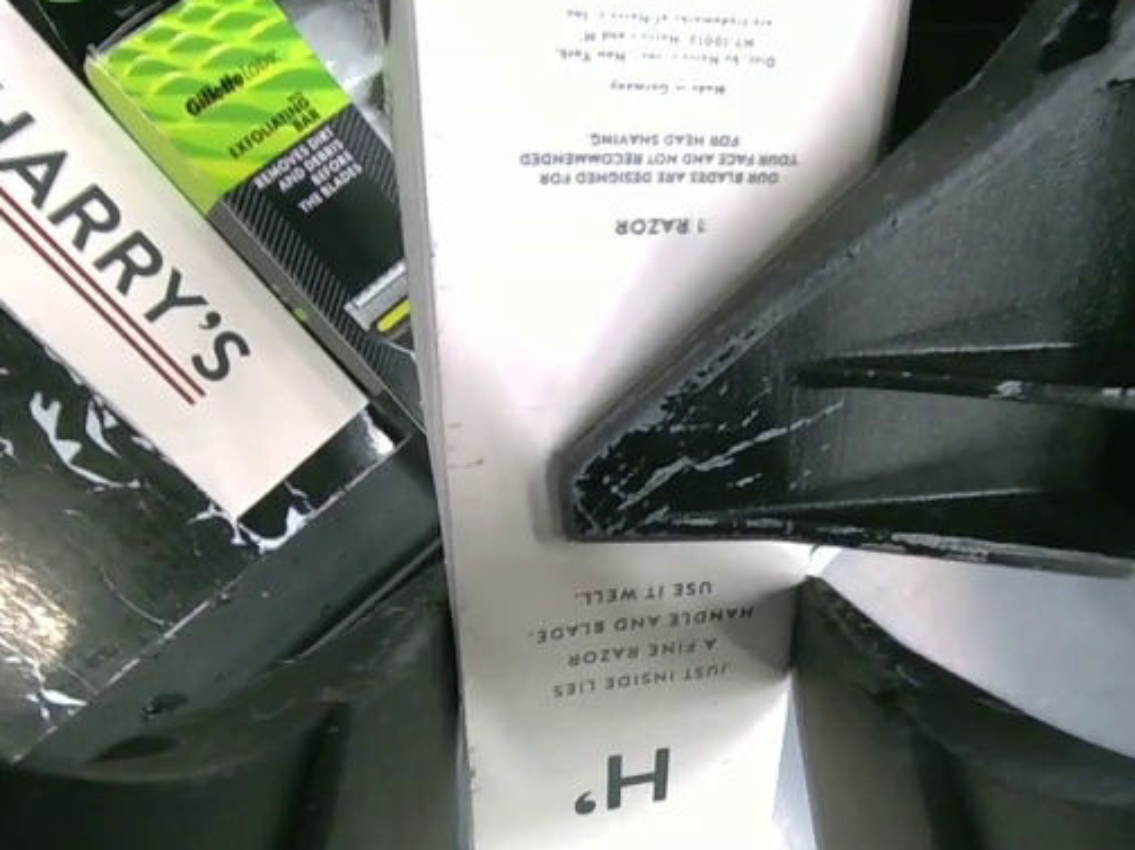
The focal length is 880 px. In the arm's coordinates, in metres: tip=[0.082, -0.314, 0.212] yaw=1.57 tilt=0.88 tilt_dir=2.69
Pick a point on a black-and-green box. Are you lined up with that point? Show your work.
Black-and-green box: pixel (222, 84)
Where the gripper would land if lowered straight down: (637, 595)
Offset right in the image ≈ -0.055 m
Offset up in the image ≈ 0.117 m
Image right, in the arm's axes = (cos(yaw), sin(yaw)) = (cos(1.57), sin(1.57)) = (0.001, 1.000)
Image up, in the arm's axes = (-sin(yaw), cos(yaw)) = (-1.000, 0.001)
Move = offset right × image right + offset up × image up = -0.055 × (0.001, 1.000) + 0.117 × (-1.000, 0.001) = (-0.117, -0.055) m
Target = tip + move = (0.082, -0.314) + (-0.117, -0.055) = (-0.035, -0.369) m
Distance to move = √((-0.117)² + (-0.055)²) = 0.129 m
Lined up (within 0.02 m)? 0.129 ≥ 0.02, so no
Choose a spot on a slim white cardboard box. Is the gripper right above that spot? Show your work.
Slim white cardboard box: pixel (628, 113)
Where the gripper would land if lowered straight down: (637, 595)
Offset right in the image ≈ -0.022 m
Offset up in the image ≈ 0.066 m
Image right, in the arm's axes = (cos(yaw), sin(yaw)) = (cos(1.57), sin(1.57)) = (0.001, 1.000)
Image up, in the arm's axes = (-sin(yaw), cos(yaw)) = (-1.000, 0.001)
Move = offset right × image right + offset up × image up = -0.022 × (0.001, 1.000) + 0.066 × (-1.000, 0.001) = (-0.066, -0.022) m
Target = tip + move = (0.082, -0.314) + (-0.066, -0.022) = (0.016, -0.336) m
Distance to move = √((-0.066)² + (-0.022)²) = 0.070 m
Lined up (within 0.02 m)? 0.070 ≥ 0.02, so no
